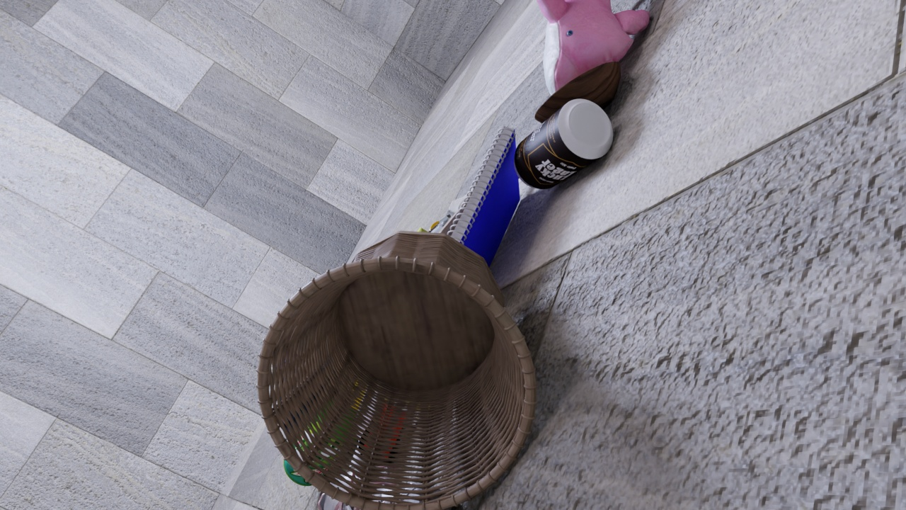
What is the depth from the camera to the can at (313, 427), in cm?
106.7
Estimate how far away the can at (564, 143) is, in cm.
77.1
